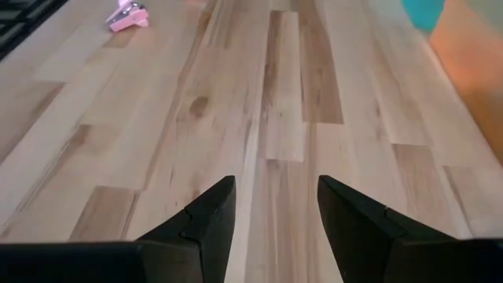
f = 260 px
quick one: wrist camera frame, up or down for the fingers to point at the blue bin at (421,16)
up

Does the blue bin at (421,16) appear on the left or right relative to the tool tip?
right

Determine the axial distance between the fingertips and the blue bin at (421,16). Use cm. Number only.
33.1

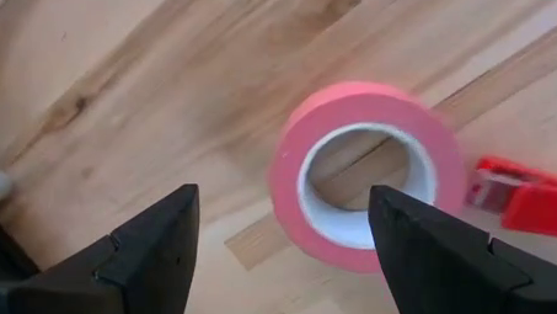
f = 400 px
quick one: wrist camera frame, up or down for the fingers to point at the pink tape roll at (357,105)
up

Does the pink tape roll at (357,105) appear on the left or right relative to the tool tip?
right

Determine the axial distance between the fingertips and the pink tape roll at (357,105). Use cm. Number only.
2.3

